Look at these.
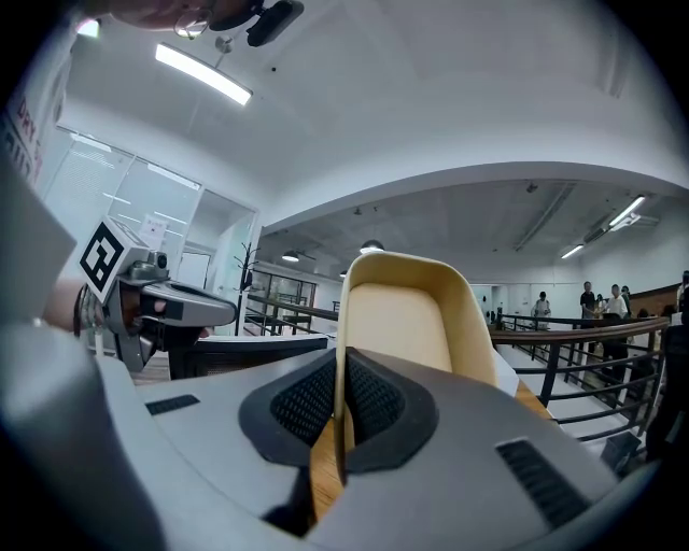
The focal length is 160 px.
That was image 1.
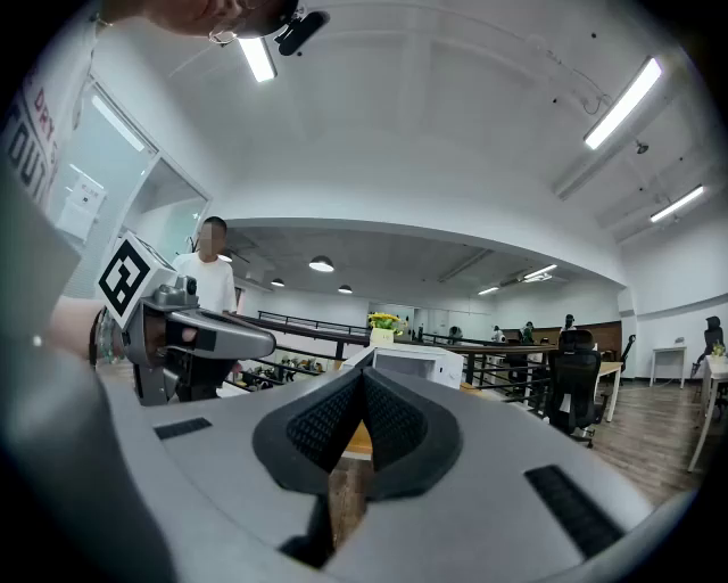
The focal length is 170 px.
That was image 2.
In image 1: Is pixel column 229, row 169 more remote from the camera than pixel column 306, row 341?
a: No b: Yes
b
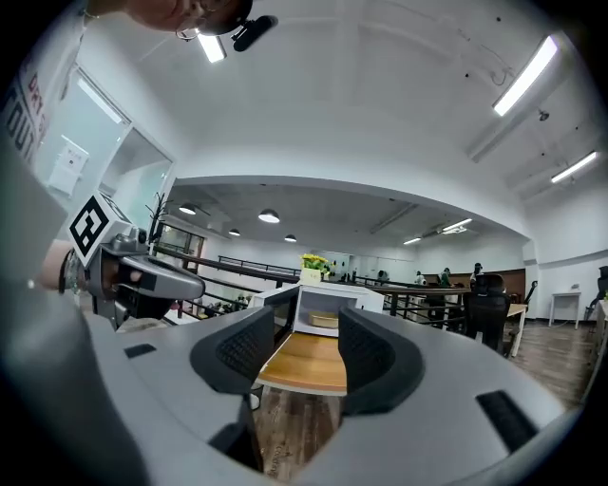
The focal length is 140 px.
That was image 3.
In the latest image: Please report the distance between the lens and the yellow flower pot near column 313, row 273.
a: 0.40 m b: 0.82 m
b
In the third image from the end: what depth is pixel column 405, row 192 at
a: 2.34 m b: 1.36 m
b
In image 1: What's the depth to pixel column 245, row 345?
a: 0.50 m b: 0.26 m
b
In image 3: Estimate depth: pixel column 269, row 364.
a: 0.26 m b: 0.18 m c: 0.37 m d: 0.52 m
c
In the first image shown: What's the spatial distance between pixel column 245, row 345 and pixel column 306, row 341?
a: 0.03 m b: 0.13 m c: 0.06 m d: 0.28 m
b
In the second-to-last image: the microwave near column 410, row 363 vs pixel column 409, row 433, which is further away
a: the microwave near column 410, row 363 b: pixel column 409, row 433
a
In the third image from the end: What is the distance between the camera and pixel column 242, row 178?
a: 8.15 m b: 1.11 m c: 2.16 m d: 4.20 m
c
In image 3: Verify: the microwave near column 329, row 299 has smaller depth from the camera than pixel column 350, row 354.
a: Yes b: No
b
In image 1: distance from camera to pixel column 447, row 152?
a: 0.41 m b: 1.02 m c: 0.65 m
b
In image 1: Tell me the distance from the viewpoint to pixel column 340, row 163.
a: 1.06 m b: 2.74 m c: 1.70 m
c
